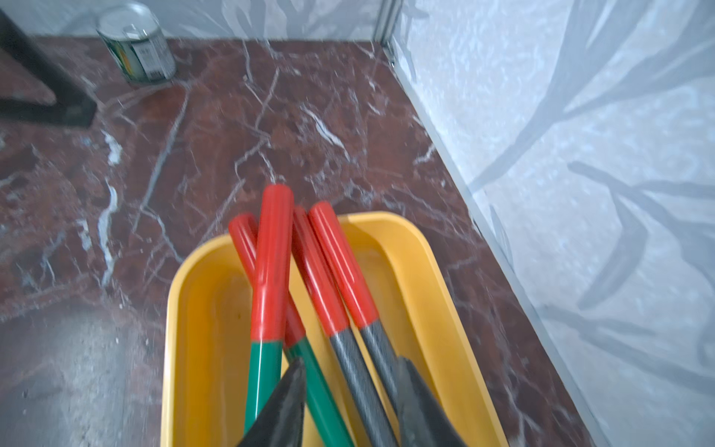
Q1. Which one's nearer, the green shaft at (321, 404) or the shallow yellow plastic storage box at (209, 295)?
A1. The green shaft.

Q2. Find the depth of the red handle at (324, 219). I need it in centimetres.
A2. Roughly 23.4 centimetres.

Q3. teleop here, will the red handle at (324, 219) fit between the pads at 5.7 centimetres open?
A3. Yes.

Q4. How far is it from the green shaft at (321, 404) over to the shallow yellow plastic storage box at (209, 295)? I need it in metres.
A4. Roughly 0.147 metres.

